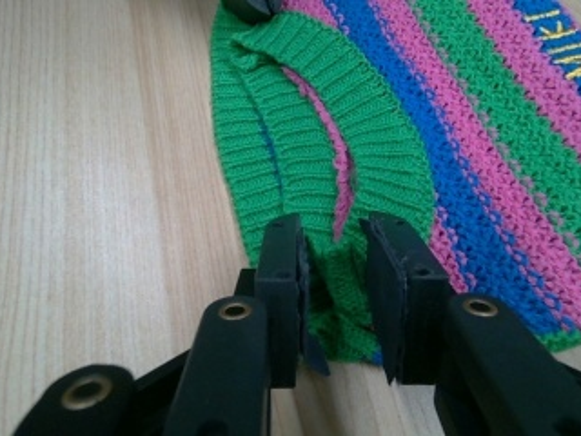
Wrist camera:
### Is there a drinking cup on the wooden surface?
No, there is no drinking cup in view.

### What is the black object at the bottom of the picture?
a gripper with two jaws

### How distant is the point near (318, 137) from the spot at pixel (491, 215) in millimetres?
62 mm

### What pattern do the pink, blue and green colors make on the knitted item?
stripes

